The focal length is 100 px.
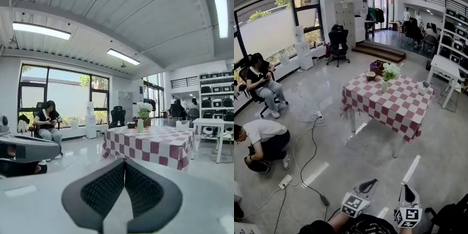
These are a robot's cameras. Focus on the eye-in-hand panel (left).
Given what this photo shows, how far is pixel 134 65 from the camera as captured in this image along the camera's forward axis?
3.83 m

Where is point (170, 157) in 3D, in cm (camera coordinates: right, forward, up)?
(32.5, 54.2, -25.9)

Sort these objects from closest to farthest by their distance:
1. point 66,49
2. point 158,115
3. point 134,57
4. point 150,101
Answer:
point 66,49, point 134,57, point 150,101, point 158,115

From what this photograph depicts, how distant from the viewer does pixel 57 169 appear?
1.58m

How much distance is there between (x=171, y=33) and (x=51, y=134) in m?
3.59

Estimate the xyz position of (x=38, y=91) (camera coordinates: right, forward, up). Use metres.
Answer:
(-2.703, 2.861, 0.832)

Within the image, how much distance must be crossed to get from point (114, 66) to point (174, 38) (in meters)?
2.59

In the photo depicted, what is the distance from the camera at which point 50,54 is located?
259.5 cm

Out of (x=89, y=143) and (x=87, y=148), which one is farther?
(x=89, y=143)

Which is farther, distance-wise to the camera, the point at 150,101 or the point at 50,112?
the point at 150,101

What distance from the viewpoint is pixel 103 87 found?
4.46 m

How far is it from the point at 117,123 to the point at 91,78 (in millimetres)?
2265

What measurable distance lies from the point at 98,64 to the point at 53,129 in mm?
3021

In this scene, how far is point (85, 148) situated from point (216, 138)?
3675 mm

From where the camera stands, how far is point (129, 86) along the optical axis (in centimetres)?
498.4

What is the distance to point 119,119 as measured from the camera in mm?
3306

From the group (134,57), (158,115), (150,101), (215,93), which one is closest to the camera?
(215,93)

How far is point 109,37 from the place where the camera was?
188.9 centimetres

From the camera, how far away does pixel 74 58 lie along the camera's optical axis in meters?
3.10

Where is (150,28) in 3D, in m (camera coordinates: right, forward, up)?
(0.728, 1.708, 2.049)

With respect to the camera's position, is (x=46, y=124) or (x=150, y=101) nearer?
(x=46, y=124)

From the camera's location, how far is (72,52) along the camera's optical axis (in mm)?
2713

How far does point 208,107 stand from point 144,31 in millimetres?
2700
